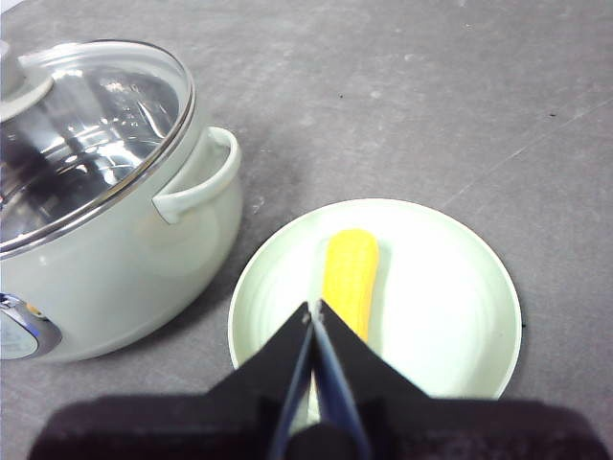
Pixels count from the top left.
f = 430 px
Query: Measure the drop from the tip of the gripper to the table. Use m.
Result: The drop is 0.176 m.
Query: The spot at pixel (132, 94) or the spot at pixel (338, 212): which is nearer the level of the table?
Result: The spot at pixel (338, 212) is lower.
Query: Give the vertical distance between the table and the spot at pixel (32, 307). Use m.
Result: It's 0.101 m up.
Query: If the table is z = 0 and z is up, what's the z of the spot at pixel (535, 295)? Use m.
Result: It's 0.000 m up.
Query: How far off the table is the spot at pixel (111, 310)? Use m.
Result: Its height is 0.071 m.
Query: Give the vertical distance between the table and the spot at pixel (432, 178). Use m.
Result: It's 0.000 m up.
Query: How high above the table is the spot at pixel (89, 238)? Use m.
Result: Its height is 0.125 m.
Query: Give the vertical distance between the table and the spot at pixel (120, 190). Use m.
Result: It's 0.137 m up.
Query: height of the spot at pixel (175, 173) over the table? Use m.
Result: It's 0.122 m up.
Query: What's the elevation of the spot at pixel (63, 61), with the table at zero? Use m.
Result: It's 0.137 m up.
